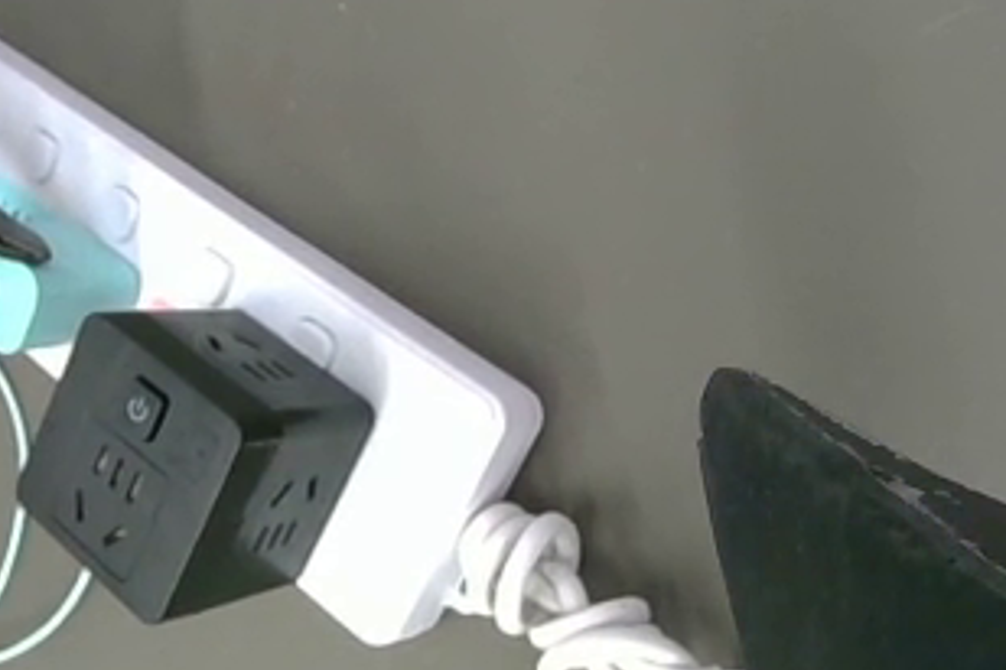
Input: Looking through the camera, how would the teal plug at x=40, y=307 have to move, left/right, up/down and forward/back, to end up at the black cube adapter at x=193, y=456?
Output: Right: 5.0 cm, down: 3.2 cm, back: 5.7 cm
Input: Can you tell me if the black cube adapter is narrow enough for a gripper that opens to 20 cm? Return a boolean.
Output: True
